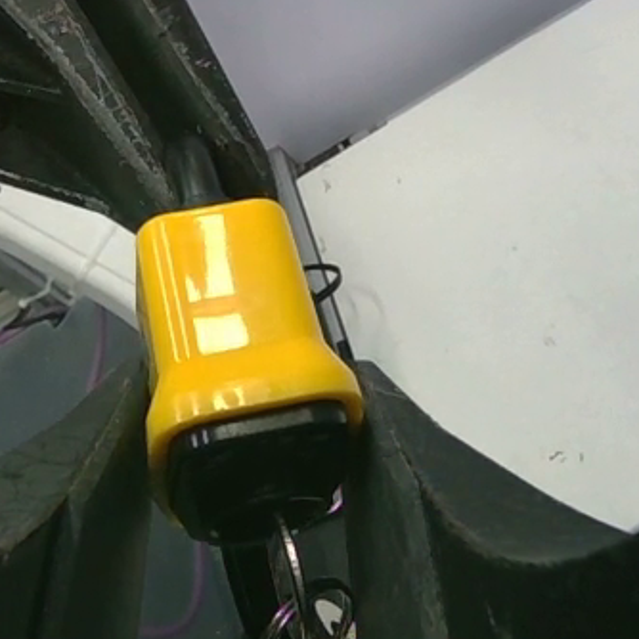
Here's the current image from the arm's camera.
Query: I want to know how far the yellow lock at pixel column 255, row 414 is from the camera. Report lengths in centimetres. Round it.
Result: Roughly 10 cm.
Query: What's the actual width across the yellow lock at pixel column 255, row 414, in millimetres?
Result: Something like 25 mm.
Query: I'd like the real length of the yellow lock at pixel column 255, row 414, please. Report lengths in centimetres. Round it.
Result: 5 cm.
